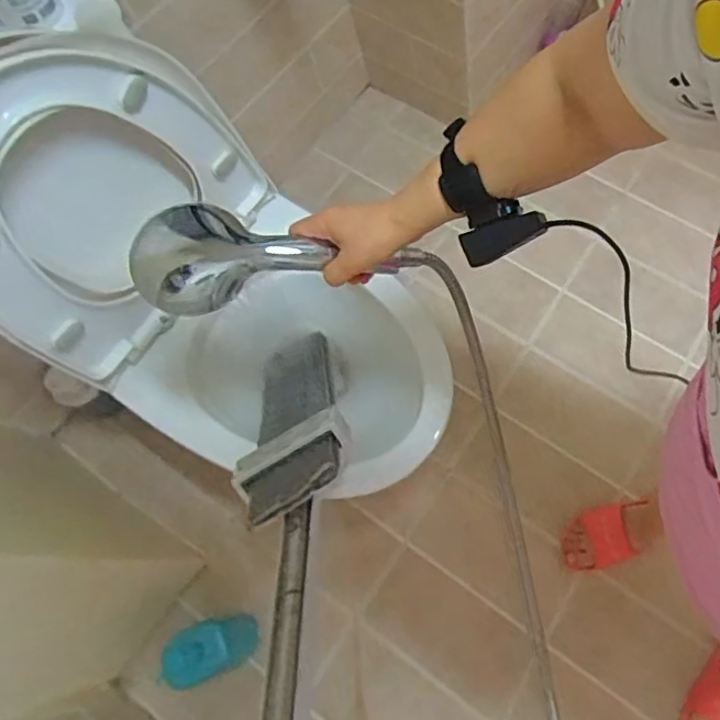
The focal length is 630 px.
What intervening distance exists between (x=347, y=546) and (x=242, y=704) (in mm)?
302

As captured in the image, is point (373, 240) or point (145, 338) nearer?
point (373, 240)

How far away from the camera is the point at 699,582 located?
1.741 ft

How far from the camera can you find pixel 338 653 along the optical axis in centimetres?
119.0

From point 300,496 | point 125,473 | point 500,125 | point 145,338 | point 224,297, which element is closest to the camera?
point 500,125

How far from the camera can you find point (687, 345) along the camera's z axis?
1.24 meters

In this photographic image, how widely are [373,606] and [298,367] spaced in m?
0.46

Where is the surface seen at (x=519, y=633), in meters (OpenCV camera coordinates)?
(0.289, 0.467, 1.167)

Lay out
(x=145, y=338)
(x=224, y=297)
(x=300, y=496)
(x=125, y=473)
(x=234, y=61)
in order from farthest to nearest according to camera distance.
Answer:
1. (x=125, y=473)
2. (x=234, y=61)
3. (x=145, y=338)
4. (x=300, y=496)
5. (x=224, y=297)

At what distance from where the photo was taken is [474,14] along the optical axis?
1.14m

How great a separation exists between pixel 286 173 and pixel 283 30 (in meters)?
0.33

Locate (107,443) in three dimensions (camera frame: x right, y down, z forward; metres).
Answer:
(-0.477, 0.144, 1.402)

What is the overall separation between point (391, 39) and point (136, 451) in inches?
39.39

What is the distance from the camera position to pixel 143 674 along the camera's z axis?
1.29 meters

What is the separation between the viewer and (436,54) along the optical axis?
1.26 metres

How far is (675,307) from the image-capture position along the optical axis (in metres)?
1.26

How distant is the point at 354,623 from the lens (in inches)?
47.41

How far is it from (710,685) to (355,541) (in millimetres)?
642

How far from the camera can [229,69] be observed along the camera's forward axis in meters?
1.19

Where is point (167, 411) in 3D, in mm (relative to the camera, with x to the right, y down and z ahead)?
(-257, 60, 974)

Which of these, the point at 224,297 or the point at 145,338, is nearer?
the point at 224,297

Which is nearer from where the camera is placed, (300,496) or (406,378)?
(300,496)

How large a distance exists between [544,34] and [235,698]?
1.56 m
